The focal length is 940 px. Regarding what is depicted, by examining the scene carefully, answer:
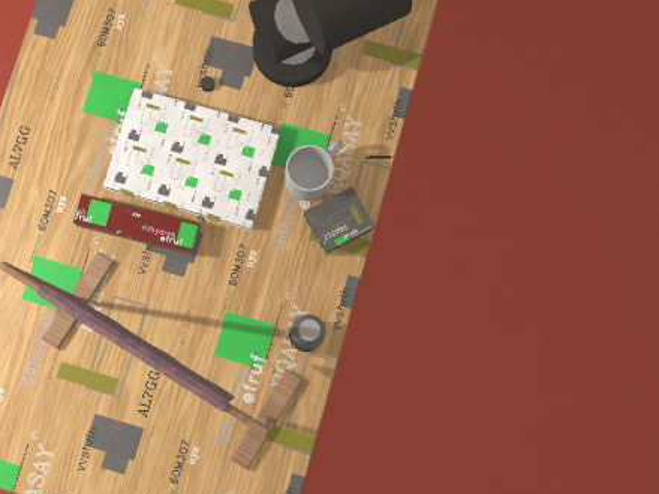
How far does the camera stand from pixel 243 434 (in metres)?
1.421

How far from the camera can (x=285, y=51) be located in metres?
1.363

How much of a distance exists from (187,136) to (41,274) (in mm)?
317

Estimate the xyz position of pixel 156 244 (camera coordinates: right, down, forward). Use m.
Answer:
(-0.268, -0.004, 1.432)

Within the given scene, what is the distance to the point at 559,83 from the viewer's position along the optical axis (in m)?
2.268

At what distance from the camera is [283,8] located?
1.261 metres

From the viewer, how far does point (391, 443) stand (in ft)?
6.944

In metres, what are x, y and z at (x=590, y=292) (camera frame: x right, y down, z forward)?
(0.591, 0.104, 2.198)

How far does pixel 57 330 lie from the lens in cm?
141.3

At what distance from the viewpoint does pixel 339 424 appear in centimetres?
211.5

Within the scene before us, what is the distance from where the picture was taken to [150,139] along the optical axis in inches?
57.27

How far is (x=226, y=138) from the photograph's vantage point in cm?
146.3

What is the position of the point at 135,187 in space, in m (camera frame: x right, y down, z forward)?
(-0.303, -0.093, 1.442)
